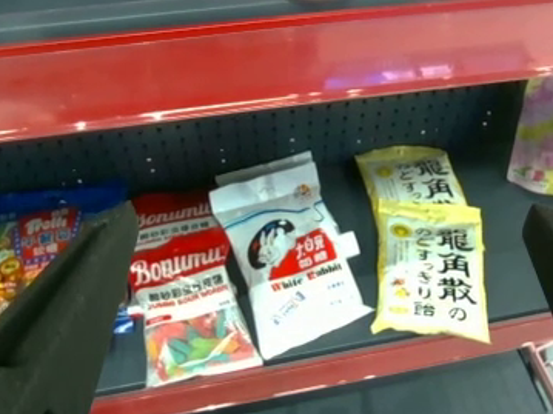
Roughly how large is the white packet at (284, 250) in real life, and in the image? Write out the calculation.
Physical size ≈ 20.5 cm
Opposite edges: (257, 179), (317, 335)
Size in the image = sqrt((317 - 257)^2 + (335 - 179)^2) = 167 px
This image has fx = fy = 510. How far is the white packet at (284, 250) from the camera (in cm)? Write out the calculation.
Distance = focal length * physical size / size in the image = 510 * 20.5 / 167 = 62.6 cm
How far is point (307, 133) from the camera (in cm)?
69.1
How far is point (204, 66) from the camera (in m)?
0.230
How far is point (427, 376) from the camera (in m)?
0.962
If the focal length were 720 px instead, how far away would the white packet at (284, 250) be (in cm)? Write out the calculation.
Distance = focal length * physical size / size in the image = 720 * 20.5 / 167 = 88.4 cm
